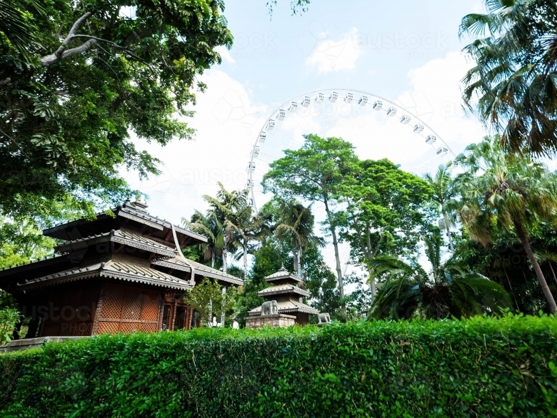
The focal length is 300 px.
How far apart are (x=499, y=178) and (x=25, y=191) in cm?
1714

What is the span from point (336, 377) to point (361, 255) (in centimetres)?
2707

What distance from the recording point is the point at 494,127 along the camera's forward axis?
9.50 m

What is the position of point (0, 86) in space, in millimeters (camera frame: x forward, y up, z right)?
(6790, 2772, -6261)

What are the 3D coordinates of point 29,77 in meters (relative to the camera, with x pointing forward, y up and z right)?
(6.97, 3.03, -5.76)

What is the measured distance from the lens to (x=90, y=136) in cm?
825

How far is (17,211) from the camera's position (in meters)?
9.34

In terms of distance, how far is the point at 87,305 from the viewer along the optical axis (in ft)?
34.3

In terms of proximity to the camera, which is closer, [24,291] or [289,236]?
[24,291]

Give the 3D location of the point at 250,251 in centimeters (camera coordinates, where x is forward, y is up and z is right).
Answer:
(3249, -467, -303)

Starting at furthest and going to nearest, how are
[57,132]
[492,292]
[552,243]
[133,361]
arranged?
[552,243]
[492,292]
[57,132]
[133,361]

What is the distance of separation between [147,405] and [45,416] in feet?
6.87

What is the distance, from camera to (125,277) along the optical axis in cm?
981

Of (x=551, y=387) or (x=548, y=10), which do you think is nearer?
(x=551, y=387)

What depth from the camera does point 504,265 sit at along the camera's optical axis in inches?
633

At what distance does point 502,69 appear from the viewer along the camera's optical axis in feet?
30.7

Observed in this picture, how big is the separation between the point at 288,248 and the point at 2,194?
2490 centimetres

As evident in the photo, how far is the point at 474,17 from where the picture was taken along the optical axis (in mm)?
9567

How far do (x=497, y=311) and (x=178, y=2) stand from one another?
1322 centimetres

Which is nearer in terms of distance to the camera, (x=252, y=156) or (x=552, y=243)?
(x=552, y=243)

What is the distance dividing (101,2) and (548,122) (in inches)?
510

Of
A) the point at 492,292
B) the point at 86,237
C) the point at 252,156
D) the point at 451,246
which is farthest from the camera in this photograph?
the point at 252,156

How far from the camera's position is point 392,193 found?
25.9 m
